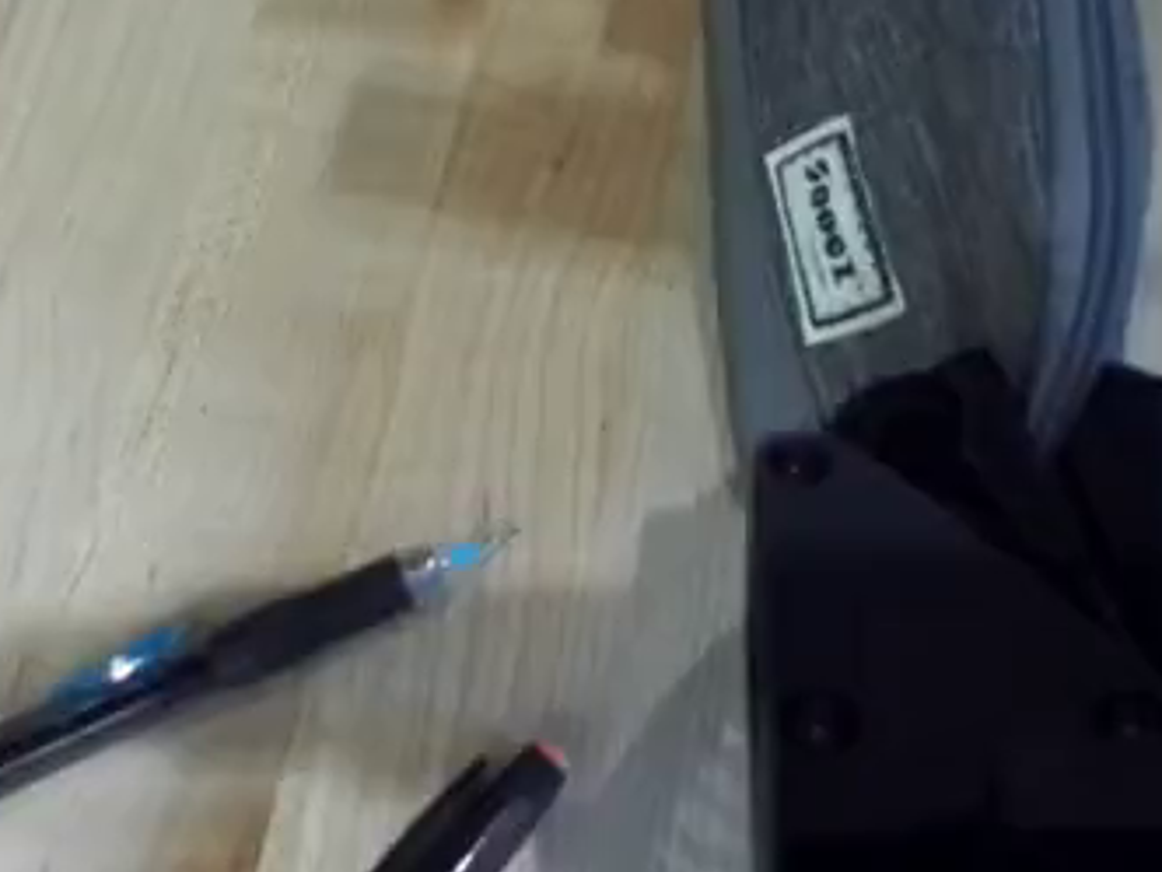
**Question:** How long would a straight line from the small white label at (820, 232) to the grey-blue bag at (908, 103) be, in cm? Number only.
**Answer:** 3

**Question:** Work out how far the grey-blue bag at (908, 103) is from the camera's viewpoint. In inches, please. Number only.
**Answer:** 8

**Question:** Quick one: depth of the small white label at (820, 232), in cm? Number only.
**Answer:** 22

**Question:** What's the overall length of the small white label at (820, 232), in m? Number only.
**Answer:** 0.04

